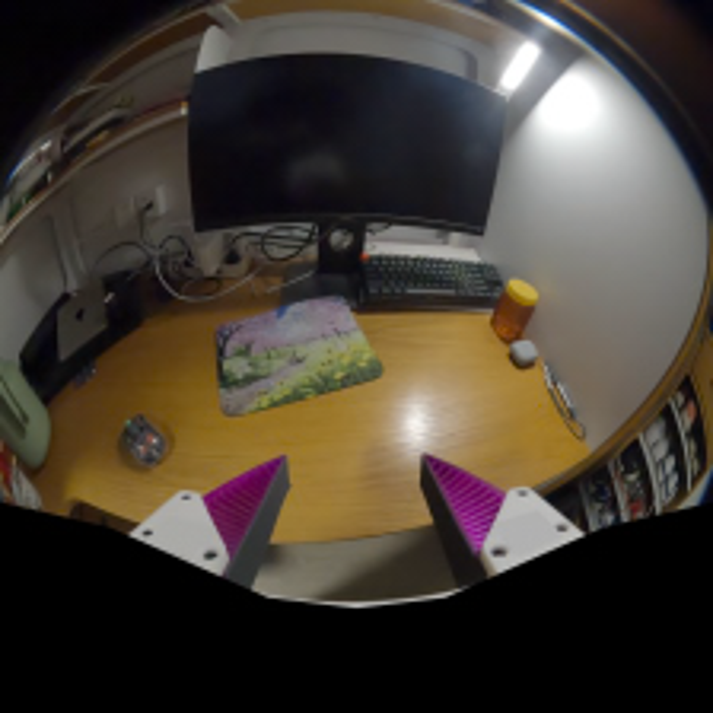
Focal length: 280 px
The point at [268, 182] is 25.6 cm above the table.
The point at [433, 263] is 7.1 cm above the table.
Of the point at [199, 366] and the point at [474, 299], the point at [199, 366] is lower.
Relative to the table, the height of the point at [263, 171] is 27.7 cm.
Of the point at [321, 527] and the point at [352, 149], the point at [352, 149] is higher.
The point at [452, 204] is 23.4 cm above the table.
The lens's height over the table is 35.0 cm.
